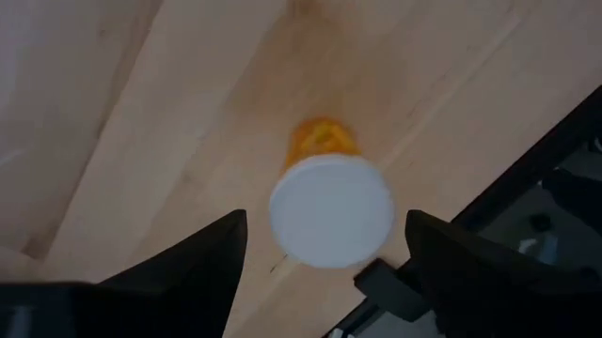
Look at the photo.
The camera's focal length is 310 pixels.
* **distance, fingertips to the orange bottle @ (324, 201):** 0.3 inches
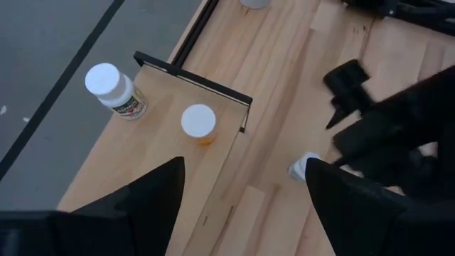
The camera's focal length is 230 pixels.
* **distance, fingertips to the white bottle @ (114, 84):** 9.5 inches
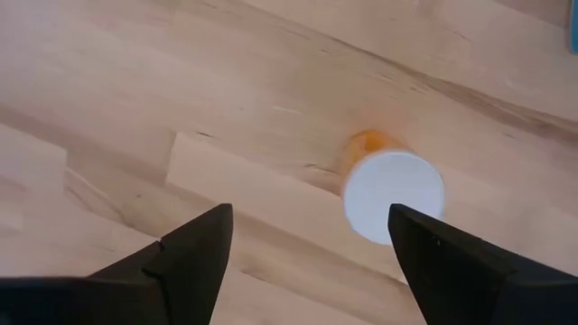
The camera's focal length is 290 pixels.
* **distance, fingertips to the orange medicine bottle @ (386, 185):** 1.5 inches
